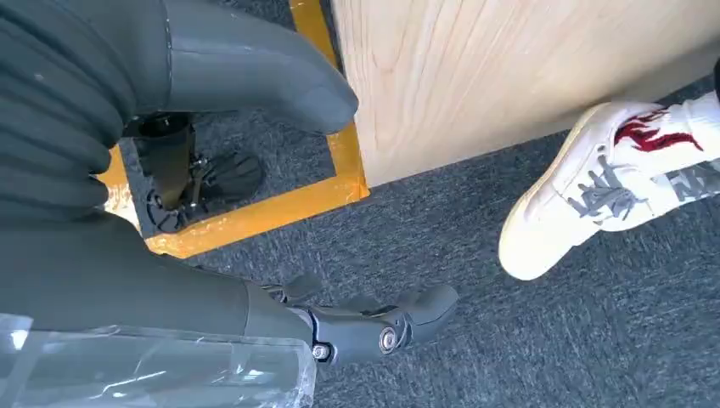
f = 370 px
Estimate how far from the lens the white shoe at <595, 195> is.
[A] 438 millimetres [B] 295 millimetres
A
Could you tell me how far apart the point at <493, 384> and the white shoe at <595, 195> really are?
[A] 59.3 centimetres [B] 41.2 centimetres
B
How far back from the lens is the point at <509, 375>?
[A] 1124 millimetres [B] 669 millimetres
B
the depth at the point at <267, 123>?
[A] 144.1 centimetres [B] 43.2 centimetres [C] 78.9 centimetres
C
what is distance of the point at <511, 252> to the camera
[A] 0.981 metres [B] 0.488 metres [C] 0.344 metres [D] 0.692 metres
B
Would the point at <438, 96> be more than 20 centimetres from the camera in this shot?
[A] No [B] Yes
B
